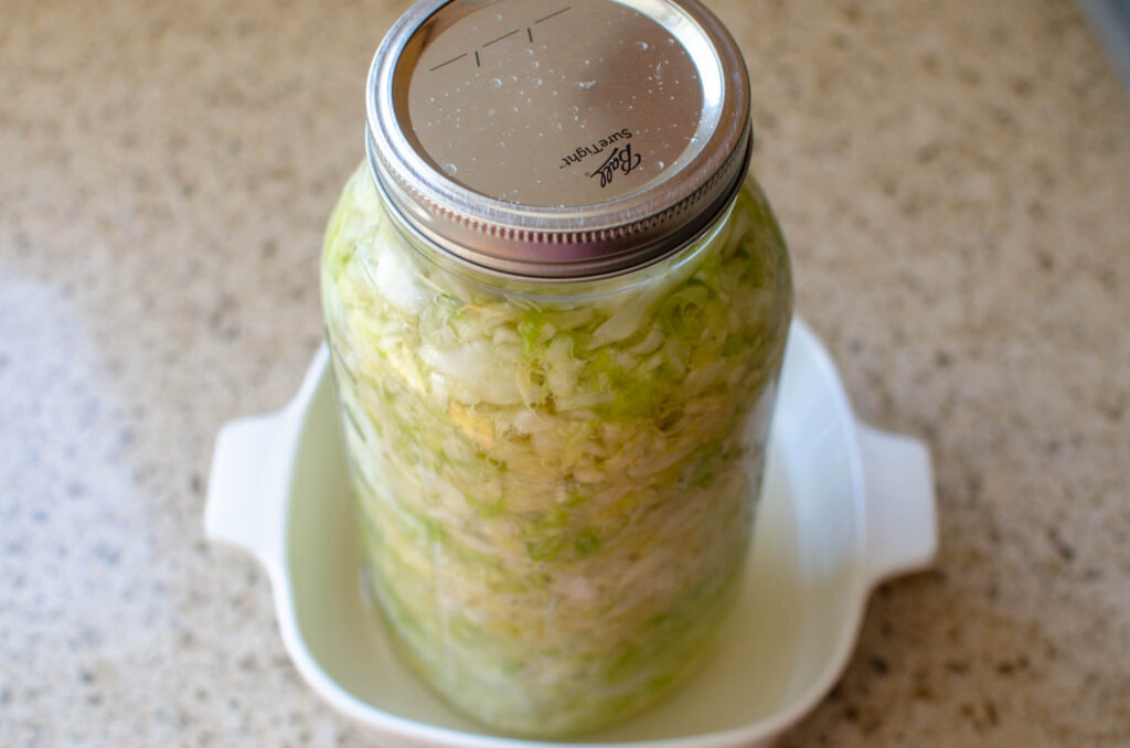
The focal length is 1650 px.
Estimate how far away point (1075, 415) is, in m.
0.593
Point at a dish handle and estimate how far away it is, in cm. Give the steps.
Pixel: (252, 483)
Edges: (243, 549), (262, 416)
Span in the image = sqrt((262 - 243)^2 + (549 - 416)^2) = 134 px
Physical span ≈ 4.2 cm
Depth = focal length * physical span / span in the image = 1650 * 4.2 / 134 = 51.7 cm
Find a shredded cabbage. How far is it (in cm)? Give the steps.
Pixel: (553, 457)
Edges: (553, 289), (557, 733)
Span in the image = sqrt((557 - 553)^2 + (733 - 289)^2) = 444 px
Physical span ≈ 11.3 cm
Depth = focal length * physical span / span in the image = 1650 * 11.3 / 444 = 42.0 cm
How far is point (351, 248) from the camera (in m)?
0.417
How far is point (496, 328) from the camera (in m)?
0.392
